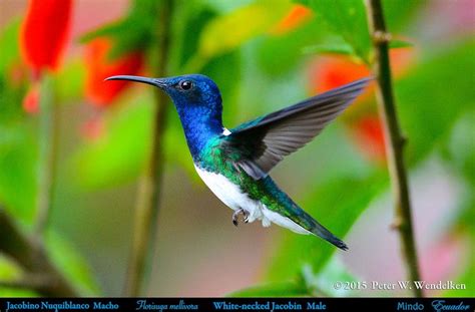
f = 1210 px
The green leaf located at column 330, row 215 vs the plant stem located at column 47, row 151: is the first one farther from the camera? no
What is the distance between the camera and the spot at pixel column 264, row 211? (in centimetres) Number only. 40.9
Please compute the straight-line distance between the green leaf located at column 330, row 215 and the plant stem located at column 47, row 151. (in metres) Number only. 0.205
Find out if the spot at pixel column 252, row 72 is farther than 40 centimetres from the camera yes
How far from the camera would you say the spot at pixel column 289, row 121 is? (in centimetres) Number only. 38.8
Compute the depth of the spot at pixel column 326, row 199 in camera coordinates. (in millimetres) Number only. 674
